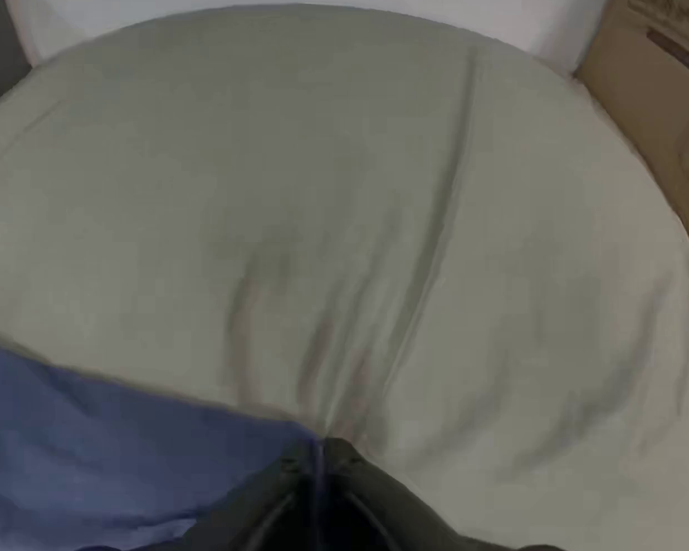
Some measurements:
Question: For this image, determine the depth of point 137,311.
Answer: Looking through the camera, point 137,311 is about 0.127 metres away.

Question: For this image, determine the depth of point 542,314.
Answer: Looking through the camera, point 542,314 is about 0.147 metres away.

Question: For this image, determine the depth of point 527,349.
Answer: Looking through the camera, point 527,349 is about 0.137 metres away.

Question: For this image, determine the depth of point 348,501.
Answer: Looking through the camera, point 348,501 is about 0.070 metres away.

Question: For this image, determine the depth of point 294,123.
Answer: Looking through the camera, point 294,123 is about 0.213 metres away.

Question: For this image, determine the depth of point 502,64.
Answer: Looking through the camera, point 502,64 is about 0.393 metres away.

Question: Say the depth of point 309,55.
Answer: From the lens, point 309,55 is about 0.300 metres away.

